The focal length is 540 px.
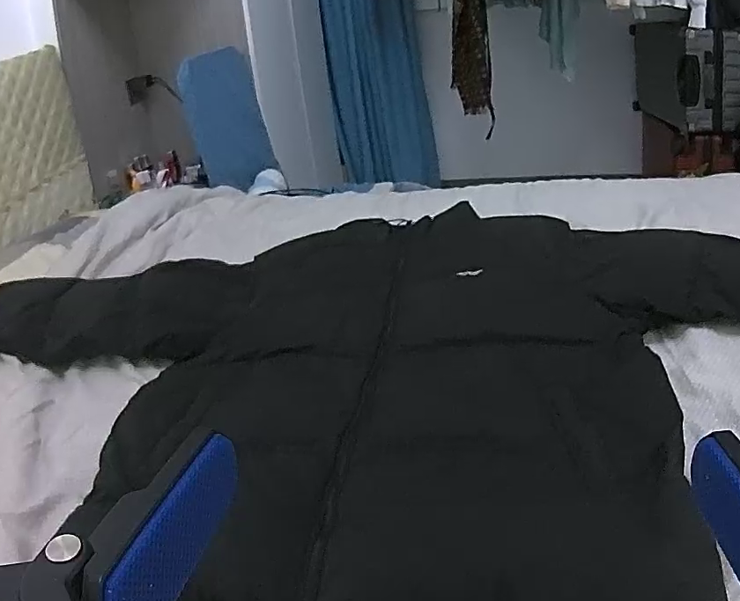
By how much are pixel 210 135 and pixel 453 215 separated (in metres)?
0.83

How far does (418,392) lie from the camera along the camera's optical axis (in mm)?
487

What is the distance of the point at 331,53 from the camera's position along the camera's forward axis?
2.25m

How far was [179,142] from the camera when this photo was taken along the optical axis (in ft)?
5.78

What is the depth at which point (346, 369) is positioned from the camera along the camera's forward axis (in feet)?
1.85

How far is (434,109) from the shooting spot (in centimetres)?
241.5

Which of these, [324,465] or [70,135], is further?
[70,135]

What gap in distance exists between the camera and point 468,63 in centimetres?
151.0

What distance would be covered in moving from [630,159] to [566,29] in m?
0.98

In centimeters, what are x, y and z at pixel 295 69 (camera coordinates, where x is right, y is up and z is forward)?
(-30.7, 87.3, 192.6)

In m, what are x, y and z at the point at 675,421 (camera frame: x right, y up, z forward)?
(0.233, -0.098, 0.365)

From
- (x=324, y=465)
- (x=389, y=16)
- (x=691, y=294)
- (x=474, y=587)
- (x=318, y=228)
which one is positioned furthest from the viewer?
(x=389, y=16)

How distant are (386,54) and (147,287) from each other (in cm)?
186.9

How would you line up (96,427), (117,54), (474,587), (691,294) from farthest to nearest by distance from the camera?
(117,54), (96,427), (691,294), (474,587)

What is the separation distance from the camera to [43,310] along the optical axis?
734 millimetres

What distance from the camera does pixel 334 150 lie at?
2431mm

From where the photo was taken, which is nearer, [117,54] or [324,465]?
[324,465]

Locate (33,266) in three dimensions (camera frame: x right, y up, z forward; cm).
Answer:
(-68.6, 6.0, 94.3)

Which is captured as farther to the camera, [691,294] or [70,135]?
[70,135]

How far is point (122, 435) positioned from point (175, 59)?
58.61 inches

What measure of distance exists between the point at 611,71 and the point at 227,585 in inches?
99.70

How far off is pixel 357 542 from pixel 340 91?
232.1 cm

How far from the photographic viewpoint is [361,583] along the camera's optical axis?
307 millimetres
